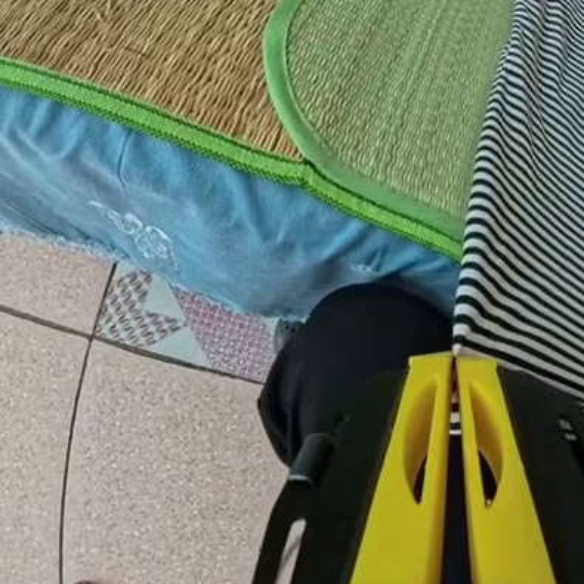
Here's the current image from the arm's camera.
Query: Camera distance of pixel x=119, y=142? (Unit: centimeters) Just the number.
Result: 30.3
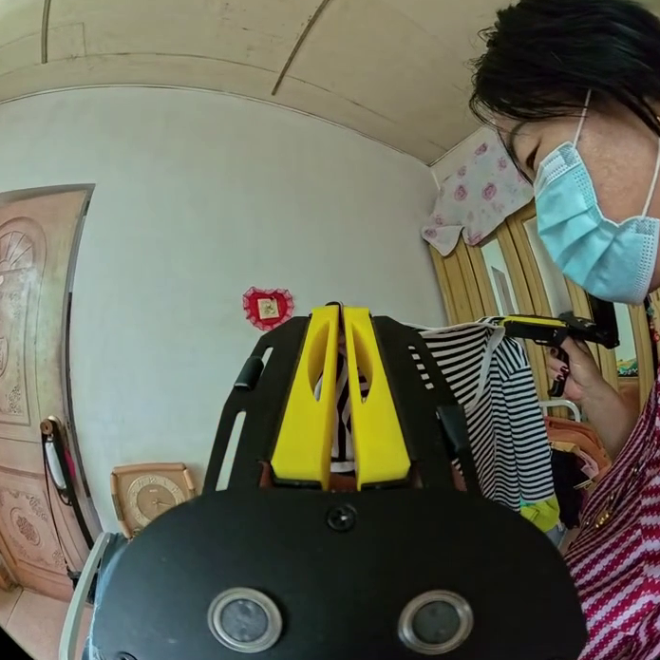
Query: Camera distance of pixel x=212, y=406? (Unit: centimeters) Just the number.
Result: 169.3
